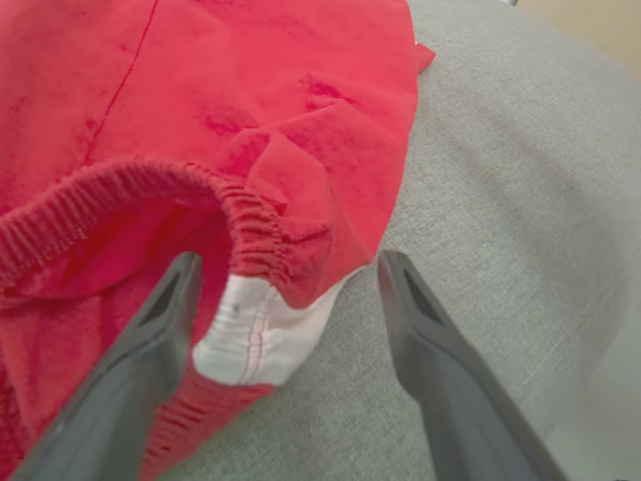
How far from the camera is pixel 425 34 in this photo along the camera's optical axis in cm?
35.5

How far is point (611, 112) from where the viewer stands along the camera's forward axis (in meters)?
0.360

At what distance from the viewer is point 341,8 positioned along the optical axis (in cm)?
27.6

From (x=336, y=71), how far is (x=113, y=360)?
0.686 feet

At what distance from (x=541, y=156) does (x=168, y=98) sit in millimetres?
221

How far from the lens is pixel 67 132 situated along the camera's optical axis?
0.499 feet

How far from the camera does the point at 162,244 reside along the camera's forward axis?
13.5 centimetres

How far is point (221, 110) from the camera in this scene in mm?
193

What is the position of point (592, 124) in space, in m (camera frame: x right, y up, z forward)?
(0.199, 0.084, 0.334)

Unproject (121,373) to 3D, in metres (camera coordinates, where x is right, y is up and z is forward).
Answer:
(-0.033, -0.022, 0.071)

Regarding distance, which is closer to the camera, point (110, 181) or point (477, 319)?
point (110, 181)

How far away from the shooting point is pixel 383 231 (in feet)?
0.594

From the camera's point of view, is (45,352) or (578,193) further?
(578,193)

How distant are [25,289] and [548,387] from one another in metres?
0.194

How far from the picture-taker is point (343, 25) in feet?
0.881

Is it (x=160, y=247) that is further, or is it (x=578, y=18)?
(x=578, y=18)

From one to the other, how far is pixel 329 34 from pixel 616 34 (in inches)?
42.90

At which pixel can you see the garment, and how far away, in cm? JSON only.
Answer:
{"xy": [112, 89], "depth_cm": 17.8}
